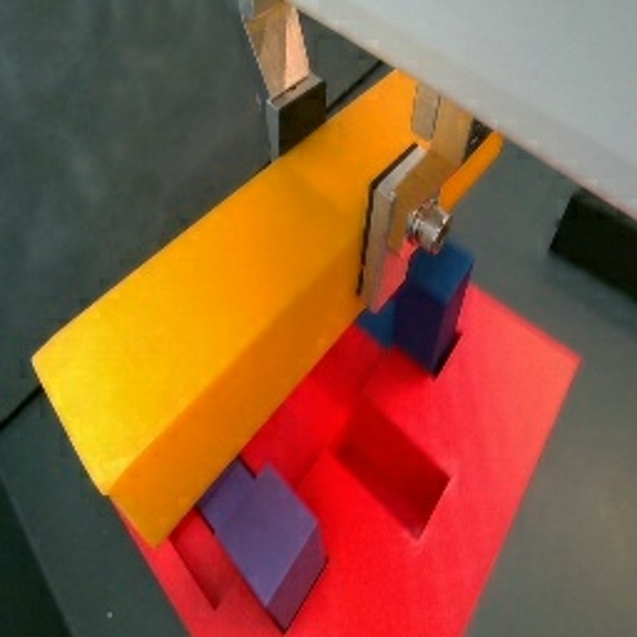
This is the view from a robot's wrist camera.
What's the camera depth reading for the point at (528, 451)?
8.4 inches
Which is nearer in depth, the point at (307, 337) or the point at (155, 583)?
the point at (307, 337)
Need depth of the point at (125, 568) from the camera.
10.0 inches
I need to know which is nearer the camera, the point at (215, 222) or the point at (347, 493).
the point at (215, 222)
What's the depth to the point at (543, 561)?
9.3 inches
